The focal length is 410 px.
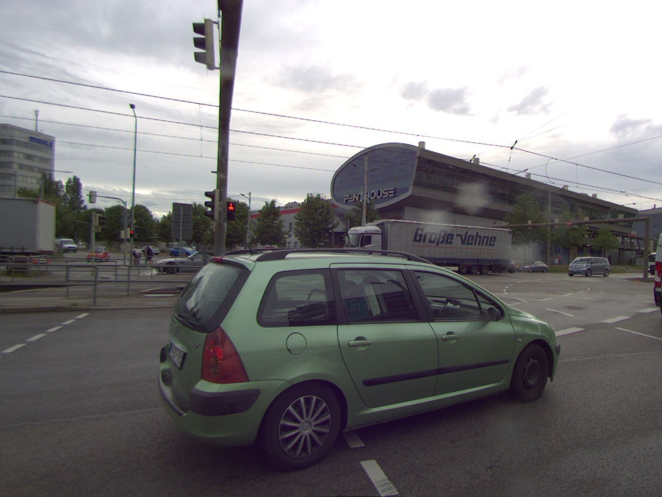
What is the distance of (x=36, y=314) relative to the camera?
29.4 feet

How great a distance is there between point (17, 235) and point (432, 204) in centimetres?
5360

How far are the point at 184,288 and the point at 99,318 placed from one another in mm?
7129

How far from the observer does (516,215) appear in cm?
5439

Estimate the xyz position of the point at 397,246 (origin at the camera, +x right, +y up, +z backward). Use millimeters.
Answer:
(5291, 153, -31757)

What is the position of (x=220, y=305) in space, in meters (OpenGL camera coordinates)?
(-1.08, -0.54, -4.08)

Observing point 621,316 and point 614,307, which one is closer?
point 621,316

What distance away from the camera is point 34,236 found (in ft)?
82.2

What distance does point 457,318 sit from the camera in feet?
12.1

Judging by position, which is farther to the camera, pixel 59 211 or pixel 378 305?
pixel 59 211

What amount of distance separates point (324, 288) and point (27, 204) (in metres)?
27.9

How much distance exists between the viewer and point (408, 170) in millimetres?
58294

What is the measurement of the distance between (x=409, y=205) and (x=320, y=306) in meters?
61.7

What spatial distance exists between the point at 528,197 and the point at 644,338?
169ft

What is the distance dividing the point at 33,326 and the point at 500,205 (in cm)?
7338

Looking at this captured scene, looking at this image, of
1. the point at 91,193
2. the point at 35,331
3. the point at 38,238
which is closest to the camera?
the point at 35,331

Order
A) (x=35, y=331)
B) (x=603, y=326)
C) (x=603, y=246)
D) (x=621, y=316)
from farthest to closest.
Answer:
(x=603, y=246), (x=621, y=316), (x=603, y=326), (x=35, y=331)

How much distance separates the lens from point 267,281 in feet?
9.49

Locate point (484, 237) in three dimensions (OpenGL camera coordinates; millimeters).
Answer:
(13843, 933, -35752)

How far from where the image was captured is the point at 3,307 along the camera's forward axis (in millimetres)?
9234

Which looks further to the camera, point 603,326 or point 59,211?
point 59,211

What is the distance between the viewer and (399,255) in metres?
31.9

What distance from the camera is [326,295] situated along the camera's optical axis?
137 inches
